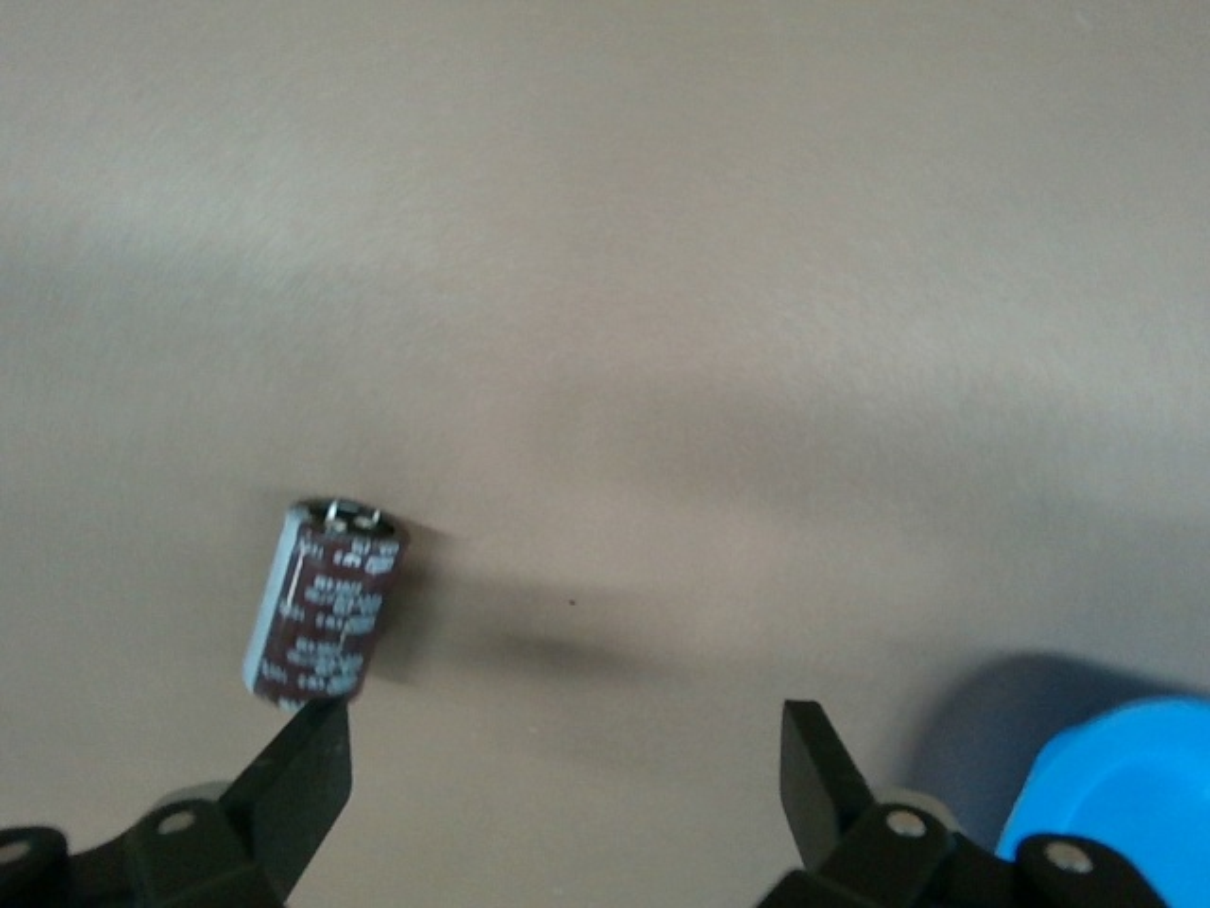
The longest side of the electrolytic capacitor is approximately 5.3 cm.
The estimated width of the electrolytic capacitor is 2.8 cm.
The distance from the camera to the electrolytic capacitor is 17.1 cm.
